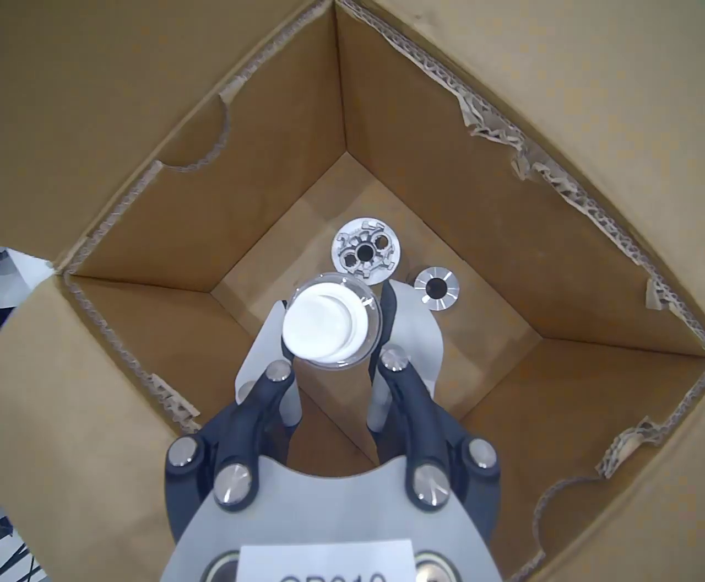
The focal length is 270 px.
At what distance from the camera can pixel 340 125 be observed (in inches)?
9.75

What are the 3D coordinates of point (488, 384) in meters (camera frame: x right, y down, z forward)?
(0.152, 0.093, 0.270)

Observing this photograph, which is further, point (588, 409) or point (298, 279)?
point (298, 279)

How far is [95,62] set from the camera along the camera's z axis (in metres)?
0.103

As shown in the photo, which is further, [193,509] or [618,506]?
[618,506]

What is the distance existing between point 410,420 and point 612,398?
0.180 m

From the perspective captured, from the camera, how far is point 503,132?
0.132 meters

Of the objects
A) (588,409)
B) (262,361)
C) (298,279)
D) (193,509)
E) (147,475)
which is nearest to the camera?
(193,509)

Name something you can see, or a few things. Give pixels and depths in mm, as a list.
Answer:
- smaller silver disc (436, 287): 227 mm
- round notched disc (365, 252): 233 mm
- white cap (328, 324): 96 mm

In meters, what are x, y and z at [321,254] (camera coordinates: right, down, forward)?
(-0.021, -0.042, 0.293)

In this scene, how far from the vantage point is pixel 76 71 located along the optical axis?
0.101 metres

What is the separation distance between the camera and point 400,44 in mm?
136

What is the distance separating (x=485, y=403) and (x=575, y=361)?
3.62 inches

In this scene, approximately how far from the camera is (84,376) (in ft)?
0.446

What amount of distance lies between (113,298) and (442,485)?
0.679ft

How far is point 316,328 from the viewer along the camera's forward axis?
0.315 ft

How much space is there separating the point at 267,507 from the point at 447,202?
226mm

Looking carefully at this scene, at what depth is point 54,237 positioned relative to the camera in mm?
139
